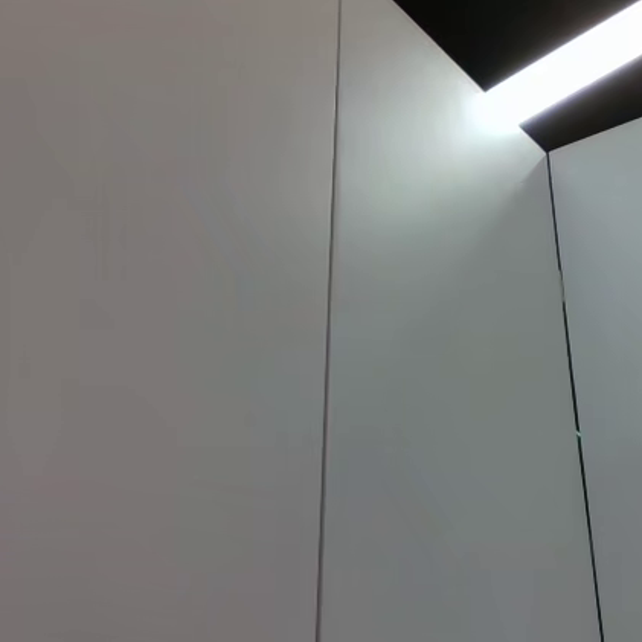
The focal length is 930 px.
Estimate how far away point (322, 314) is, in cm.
69.5
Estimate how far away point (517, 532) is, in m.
0.881
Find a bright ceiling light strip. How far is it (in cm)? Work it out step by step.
Position in the image: (529, 93)
Edges: (606, 21), (628, 61)
Size in pixels = sqrt((628 - 606)**2 + (61 - 21)**2) = 46 px
Real size ~ 9.7 cm
Distance from the camera = focal length * real size / size in pixels = 930 * 9.7 / 46 = 196.1 cm
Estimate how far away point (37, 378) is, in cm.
47.3
